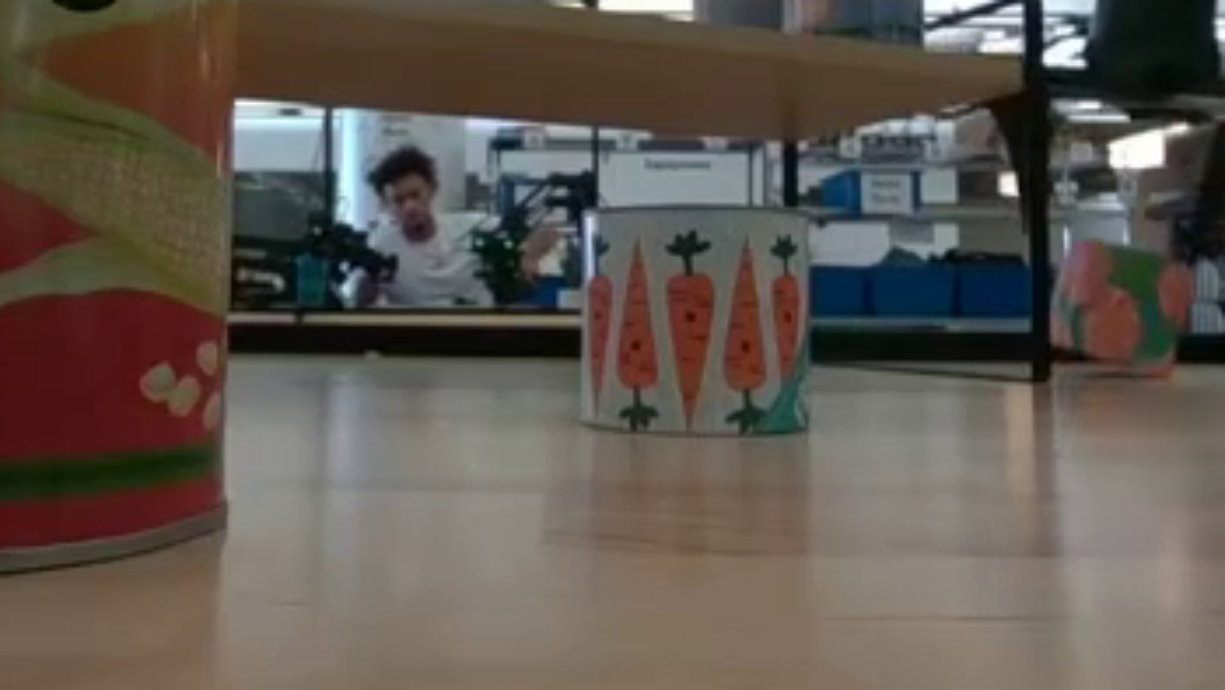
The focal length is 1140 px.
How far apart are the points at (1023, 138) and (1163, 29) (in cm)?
8.5
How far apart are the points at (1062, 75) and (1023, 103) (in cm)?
2.6
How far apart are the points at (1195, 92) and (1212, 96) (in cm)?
0.8
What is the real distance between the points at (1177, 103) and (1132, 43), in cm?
4.0
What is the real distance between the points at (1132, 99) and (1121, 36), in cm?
3.7
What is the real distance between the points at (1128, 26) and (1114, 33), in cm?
0.7
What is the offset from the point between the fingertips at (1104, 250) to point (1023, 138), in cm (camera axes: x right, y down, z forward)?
-3.7, -5.9, 1.1
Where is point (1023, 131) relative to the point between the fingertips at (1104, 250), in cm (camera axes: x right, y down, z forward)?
-3.8, -6.3, 1.1
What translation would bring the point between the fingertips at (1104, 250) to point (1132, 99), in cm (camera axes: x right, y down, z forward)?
1.4, -7.9, -0.1
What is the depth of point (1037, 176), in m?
0.629
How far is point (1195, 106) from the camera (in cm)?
57.9
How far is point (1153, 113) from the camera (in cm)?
65.9
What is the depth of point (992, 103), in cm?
61.7
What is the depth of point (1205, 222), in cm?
56.1
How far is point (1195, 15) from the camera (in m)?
0.575
